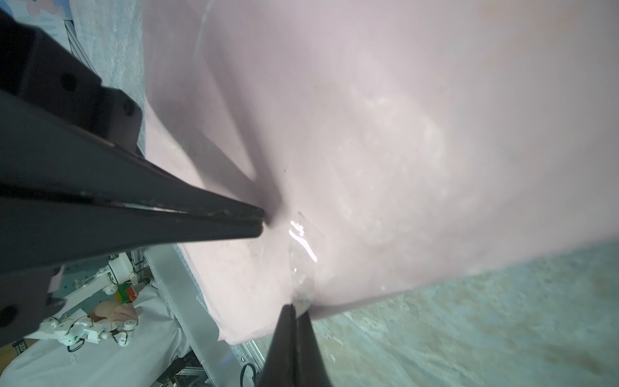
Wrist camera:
distance pixel (401, 375) and pixel (356, 366)
Use mm.

approximately 45 millimeters

closer to camera: pixel (48, 260) or pixel (356, 366)?

pixel (48, 260)

So how far away from us is pixel (415, 302) in this picture, in mm?

approximately 140 millimeters

How far into the scene is pixel (377, 316), counting from the camera, in mm?

approximately 164 millimeters

